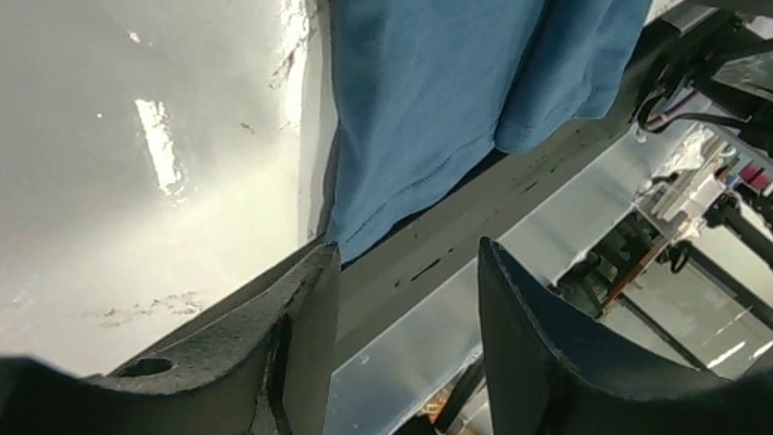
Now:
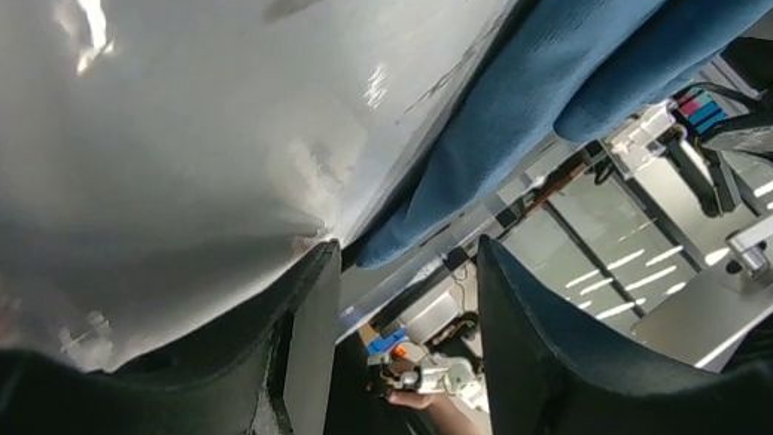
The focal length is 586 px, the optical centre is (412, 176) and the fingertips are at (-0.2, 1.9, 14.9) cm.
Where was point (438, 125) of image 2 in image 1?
[328, 100]
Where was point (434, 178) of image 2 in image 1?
[346, 154]
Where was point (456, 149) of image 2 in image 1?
[348, 121]
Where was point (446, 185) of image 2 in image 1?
[354, 157]
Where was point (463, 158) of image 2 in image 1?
[351, 128]
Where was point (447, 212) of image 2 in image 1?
[366, 184]
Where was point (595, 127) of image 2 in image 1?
[524, 134]
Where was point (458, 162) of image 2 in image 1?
[349, 133]
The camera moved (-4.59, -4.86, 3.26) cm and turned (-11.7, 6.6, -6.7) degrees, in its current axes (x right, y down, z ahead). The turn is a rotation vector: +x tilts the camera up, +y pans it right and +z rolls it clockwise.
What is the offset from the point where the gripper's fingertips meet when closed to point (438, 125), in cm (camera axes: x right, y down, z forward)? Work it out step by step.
Same point in image 1: (328, 100)
Lens distortion: small
With the camera's turn undone = (328, 100) rotated by (11.7, -6.6, 6.7) degrees = (269, -44)
Shift in x = 269 - 438 = -169 px
Pixels from centre = 269 - 412 = -143 px
Depth = (focal length · move right - pixels from centre · move ahead) / shift = (586 · (-4.59) - (-143) · 3.26) / (-169) = (-2689.74 - (-466.18)) / (-169) = -2223.56 / (-169) = 13.2 cm
Right of the camera = (x - centre x) · depth / focal length = (438 - 412) · 13.2 / 586 = 0.6 cm
Down from the camera = (y - centre y) · depth / focal length = (125 - 176) · 13.2 / 586 = -1.1 cm
Offset = (right, down, depth) - fingertips = (0.6, -1.1, 13.2) - (-0.2, 1.9, 14.9) = (0.8, -3.0, -1.7) cm
Would the fingertips close on that exact spot? no
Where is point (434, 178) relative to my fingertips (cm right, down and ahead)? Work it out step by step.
Same point in image 1: (346, 154)
Lens distortion: small
With the camera's turn undone = (346, 154) rotated by (11.7, -6.6, 6.7) degrees = (284, 18)
Shift in y = 18 - 178 = -160 px
Pixels from centre = 18 - 176 = -158 px
Depth = (focal length · move down - pixels from centre · move ahead) / shift = (586 · (-4.86) - (-158) · 3.26) / (-160) = (-2847.96 - (-515.08)) / (-160) = -2332.88 / (-160) = 14.6 cm
Right of the camera = (x - centre x) · depth / focal length = (434 - 412) · 14.6 / 586 = 0.5 cm
Down from the camera = (y - centre y) · depth / focal length = (178 - 176) · 14.6 / 586 = 0.0 cm
Offset = (right, down, depth) - fingertips = (0.5, 0.0, 14.6) - (-0.2, 1.9, 14.9) = (0.7, -1.9, -0.3) cm
Would the fingertips close on that exact spot? maybe
